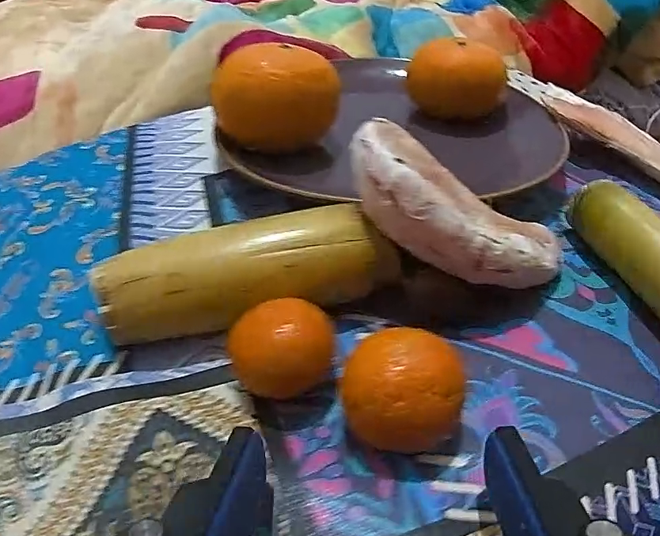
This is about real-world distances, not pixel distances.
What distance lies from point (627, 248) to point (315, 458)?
150mm

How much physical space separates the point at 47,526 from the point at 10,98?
0.514 metres

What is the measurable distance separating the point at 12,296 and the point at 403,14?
598mm

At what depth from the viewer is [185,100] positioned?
17.62 inches

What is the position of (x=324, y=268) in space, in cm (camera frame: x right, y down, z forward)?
(-0.2, 0.0, 16.3)

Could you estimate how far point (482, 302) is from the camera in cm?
17.9

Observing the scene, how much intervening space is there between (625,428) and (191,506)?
0.444 ft

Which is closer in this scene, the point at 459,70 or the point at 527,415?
the point at 527,415

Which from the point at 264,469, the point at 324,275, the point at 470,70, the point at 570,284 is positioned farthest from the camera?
the point at 470,70

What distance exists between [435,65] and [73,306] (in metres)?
0.227

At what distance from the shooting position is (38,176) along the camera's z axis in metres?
0.266

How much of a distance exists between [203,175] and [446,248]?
153 millimetres

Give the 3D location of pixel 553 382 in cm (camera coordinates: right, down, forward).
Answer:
(7.6, 3.8, 15.0)

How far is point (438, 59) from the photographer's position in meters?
0.261

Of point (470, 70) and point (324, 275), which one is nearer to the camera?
point (324, 275)

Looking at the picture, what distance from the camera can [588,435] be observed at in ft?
0.436

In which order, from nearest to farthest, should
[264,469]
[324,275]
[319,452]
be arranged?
[264,469], [319,452], [324,275]

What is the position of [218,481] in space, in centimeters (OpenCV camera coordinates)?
(-2.4, 4.3, 9.2)

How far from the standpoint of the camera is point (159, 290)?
6.09 inches

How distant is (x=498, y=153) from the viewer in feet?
0.831

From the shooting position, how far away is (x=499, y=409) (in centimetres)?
14.4

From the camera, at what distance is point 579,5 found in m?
0.551

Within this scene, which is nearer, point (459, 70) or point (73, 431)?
point (73, 431)
